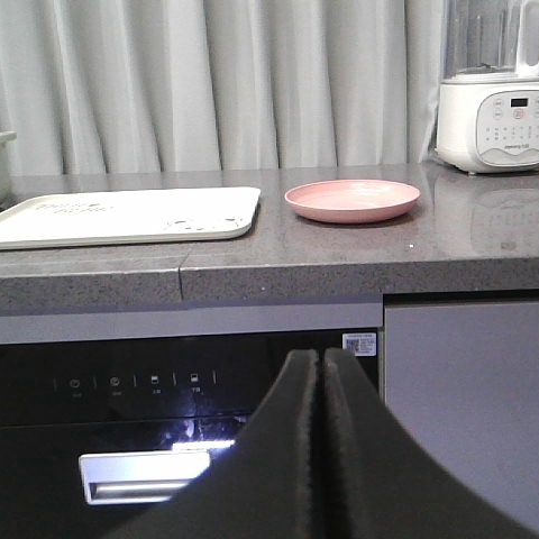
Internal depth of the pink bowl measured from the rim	23 millimeters
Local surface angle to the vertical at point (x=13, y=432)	4°
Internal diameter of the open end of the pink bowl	182 millimeters
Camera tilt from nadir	70°
